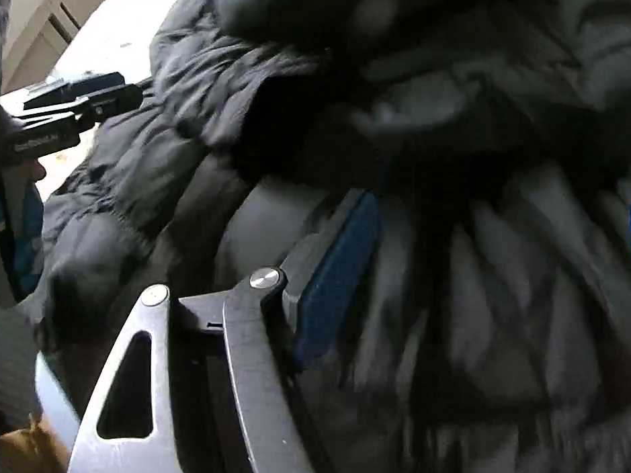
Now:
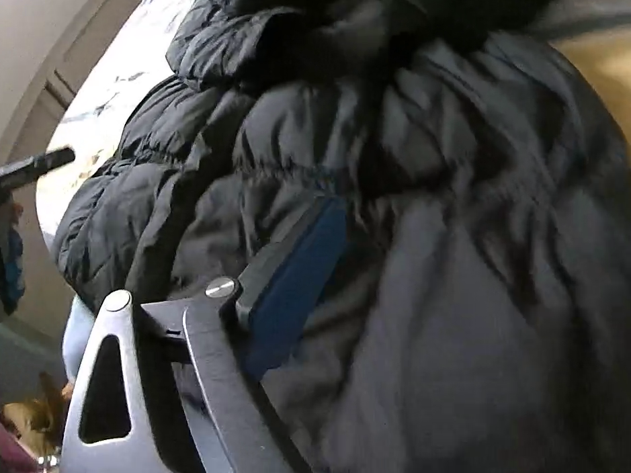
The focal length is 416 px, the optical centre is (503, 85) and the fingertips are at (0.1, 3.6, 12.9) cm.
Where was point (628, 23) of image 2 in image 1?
out of view
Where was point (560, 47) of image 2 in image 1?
out of view
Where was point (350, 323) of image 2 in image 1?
out of view
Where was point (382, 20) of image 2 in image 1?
[459, 125]
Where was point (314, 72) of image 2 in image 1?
[338, 179]
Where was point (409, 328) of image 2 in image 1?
out of view
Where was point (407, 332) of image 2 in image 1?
out of view
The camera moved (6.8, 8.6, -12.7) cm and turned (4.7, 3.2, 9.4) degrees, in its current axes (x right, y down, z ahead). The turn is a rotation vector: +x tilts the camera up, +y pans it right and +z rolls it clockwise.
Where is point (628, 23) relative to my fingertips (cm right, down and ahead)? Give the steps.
In image 1: out of view, so can't triangulate
Estimated depth ≈ 34.4 cm
Right of the camera ≈ 10.7 cm
Down from the camera ≈ -5.3 cm
From the fingertips = (right, down, depth) − fingertips = (10.7, -5.3, 34.4) − (0.1, 3.6, 12.9) = (10.6, -8.9, 21.5) cm
If I closed now, would that point be between the fingertips? no
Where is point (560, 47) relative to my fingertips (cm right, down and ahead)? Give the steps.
In image 1: out of view, so can't triangulate
Estimated depth ≈ 34.2 cm
Right of the camera = (x − centre x) × depth / focal length = (560 − 503) × 34.2 / 416 = 4.7 cm
Down from the camera = (y − centre y) × depth / focal length = (47 − 85) × 34.2 / 416 = -3.1 cm
From the fingertips = (right, down, depth) − fingertips = (4.7, -3.1, 34.2) − (0.1, 3.6, 12.9) = (4.6, -6.7, 21.3) cm
If I closed now, would that point be between the fingertips? no
